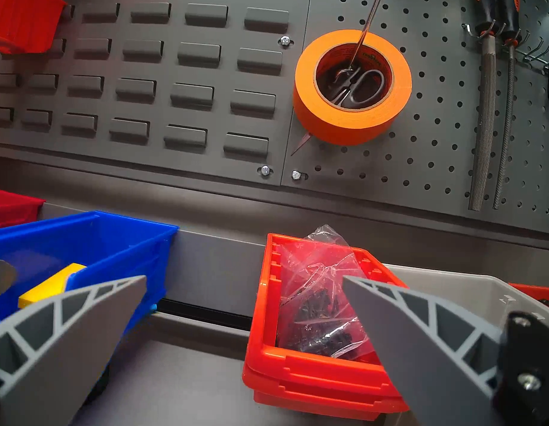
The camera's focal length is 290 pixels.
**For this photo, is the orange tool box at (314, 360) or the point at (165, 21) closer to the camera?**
The orange tool box at (314, 360)

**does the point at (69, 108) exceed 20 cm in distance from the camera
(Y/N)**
Y

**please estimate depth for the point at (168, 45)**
32.1 cm

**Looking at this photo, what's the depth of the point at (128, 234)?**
31.1 cm

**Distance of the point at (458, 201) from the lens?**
33.3 cm

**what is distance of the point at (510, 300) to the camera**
26.7 cm

